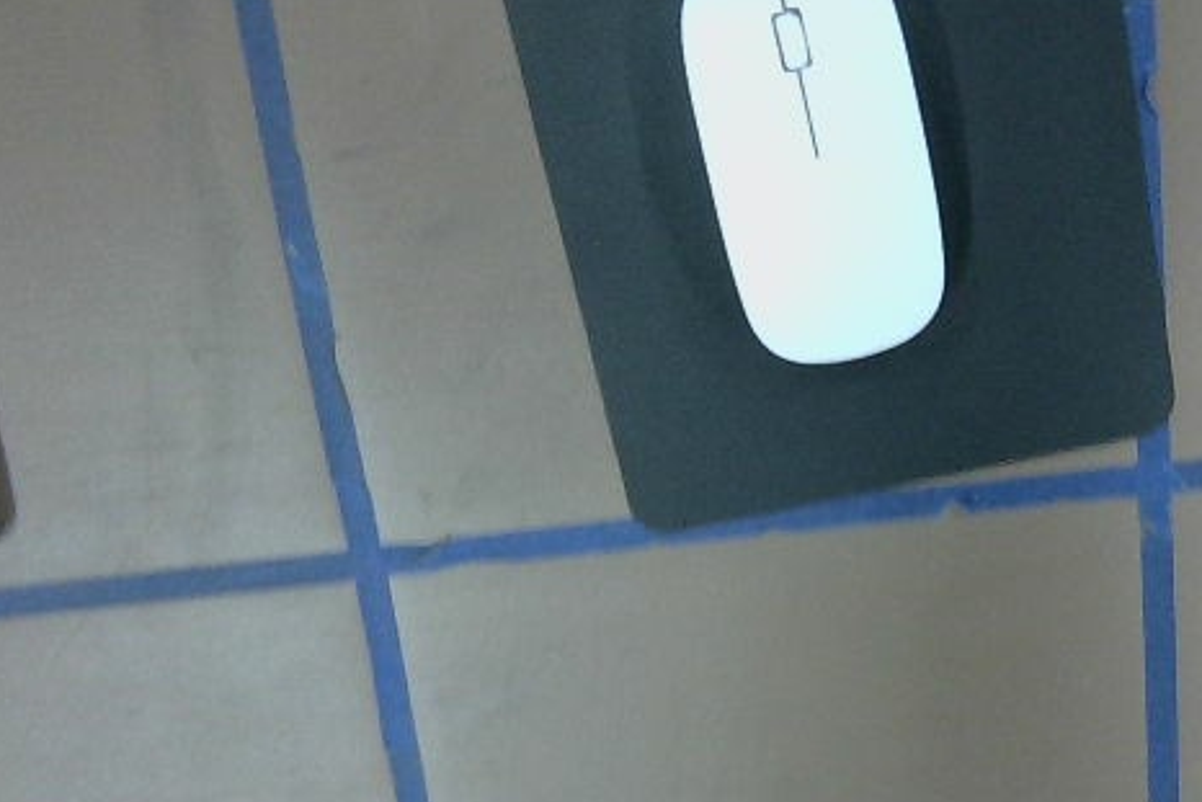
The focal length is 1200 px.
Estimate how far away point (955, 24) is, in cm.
33.0
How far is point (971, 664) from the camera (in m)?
0.375
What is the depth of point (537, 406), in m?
0.353
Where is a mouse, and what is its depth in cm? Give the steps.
Location: (795, 45)
Opposite edges: (705, 171), (921, 123)
Apparent size = sqrt((921 - 705)**2 + (171 - 123)**2) = 221 px
Physical size ~ 5.8 cm
Distance = focal length * physical size / apparent size = 1200 * 5.8 / 221 = 31.5 cm
